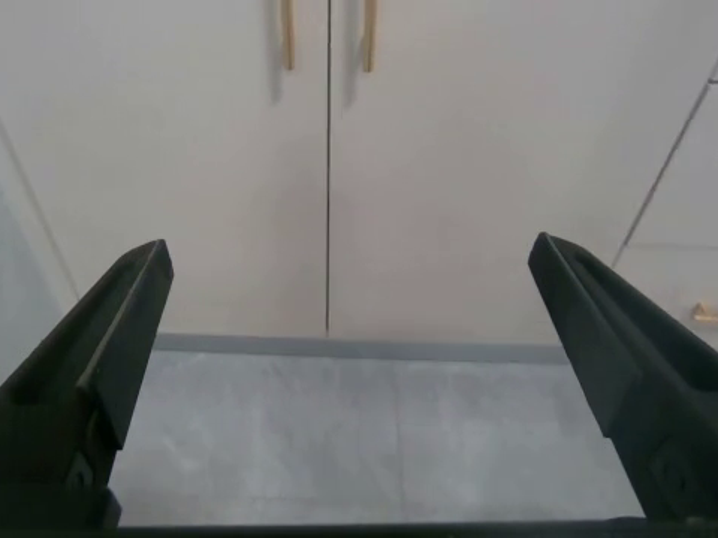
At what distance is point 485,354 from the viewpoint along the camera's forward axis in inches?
38.80

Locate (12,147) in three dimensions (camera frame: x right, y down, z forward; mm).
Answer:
(-443, -157, 588)

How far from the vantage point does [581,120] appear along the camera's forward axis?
595 mm

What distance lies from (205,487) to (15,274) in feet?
1.454

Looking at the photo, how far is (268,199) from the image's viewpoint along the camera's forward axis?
661 mm

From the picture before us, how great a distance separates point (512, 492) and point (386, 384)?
0.908 feet

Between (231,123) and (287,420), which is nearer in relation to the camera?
(231,123)

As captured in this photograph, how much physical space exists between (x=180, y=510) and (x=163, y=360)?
305mm

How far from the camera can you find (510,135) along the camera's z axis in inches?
23.87

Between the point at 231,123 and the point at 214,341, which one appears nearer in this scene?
the point at 231,123

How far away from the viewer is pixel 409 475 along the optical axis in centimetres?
81.3

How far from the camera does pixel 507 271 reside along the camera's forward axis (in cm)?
76.0

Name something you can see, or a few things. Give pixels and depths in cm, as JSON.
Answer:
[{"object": "double doors", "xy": [328, 165], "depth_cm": 62.9}, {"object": "grey tiled floor", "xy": [349, 434], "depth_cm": 86.2}]

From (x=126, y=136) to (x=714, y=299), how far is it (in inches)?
36.20

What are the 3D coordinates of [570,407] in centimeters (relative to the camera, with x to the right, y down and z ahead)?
(38.9, 25.6, 92.4)

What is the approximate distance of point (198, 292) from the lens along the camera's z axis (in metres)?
0.773

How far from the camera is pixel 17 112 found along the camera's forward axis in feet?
1.835
